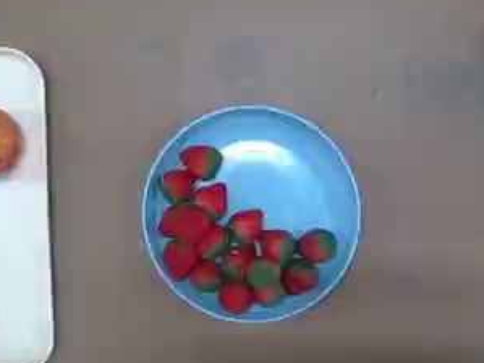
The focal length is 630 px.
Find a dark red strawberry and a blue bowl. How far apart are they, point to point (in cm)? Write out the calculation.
Dark red strawberry: pixel (178, 258), depth ≈ 57.1 cm
Blue bowl: pixel (284, 169), depth ≈ 57.9 cm
Gap across the image ≈ 12.6 cm
Depth gap = 57.9 - 57.1 = 0.8 cm
Distance = √(gap across the image² + depth gap²) = √(12.6² + 0.8²) = 12.6 cm
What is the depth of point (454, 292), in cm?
59.9
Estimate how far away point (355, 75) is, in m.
0.569
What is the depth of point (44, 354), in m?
0.617
